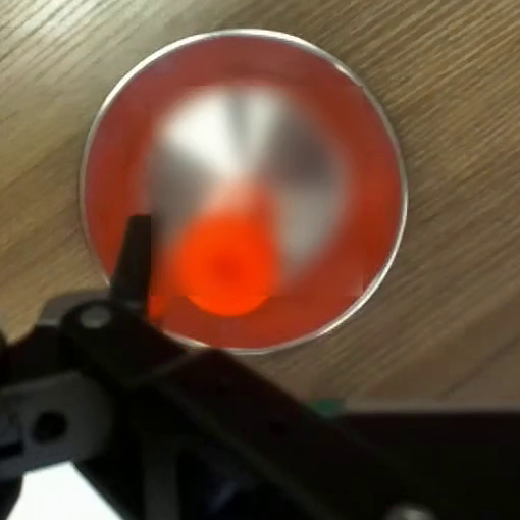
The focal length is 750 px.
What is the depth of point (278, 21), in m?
0.326
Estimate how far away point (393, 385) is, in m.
0.347
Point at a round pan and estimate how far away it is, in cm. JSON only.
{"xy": [367, 130], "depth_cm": 31.6}
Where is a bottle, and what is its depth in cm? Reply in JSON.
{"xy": [226, 264], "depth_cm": 33.8}
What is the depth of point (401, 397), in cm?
34.7
